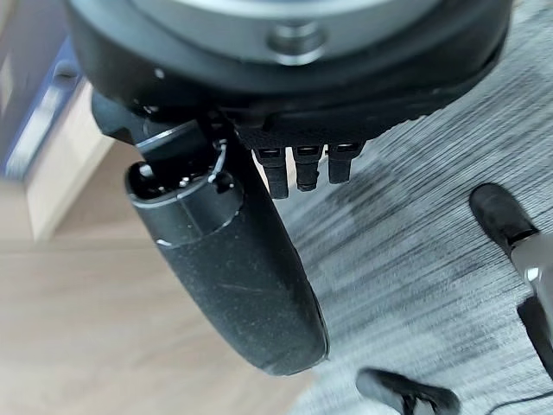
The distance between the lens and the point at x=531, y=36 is 18.5 inches.
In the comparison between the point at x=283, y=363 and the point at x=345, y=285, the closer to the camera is the point at x=283, y=363.
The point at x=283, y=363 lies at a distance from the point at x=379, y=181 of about 21.9 inches.
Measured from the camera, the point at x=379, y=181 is 22.8 inches away.
